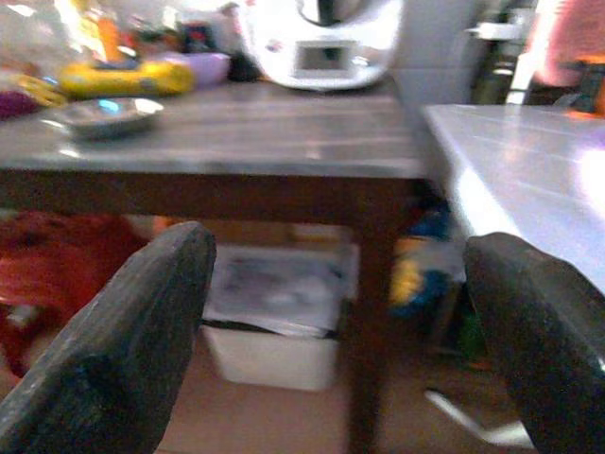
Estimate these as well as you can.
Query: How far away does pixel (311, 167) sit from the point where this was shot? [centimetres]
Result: 42.5 centimetres
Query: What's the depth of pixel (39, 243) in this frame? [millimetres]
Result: 828 millimetres
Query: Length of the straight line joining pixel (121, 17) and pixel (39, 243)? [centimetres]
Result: 64.3 centimetres
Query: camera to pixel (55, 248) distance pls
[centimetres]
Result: 81.2 centimetres
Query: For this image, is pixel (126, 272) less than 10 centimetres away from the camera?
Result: yes
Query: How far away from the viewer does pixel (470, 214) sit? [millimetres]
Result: 366 millimetres
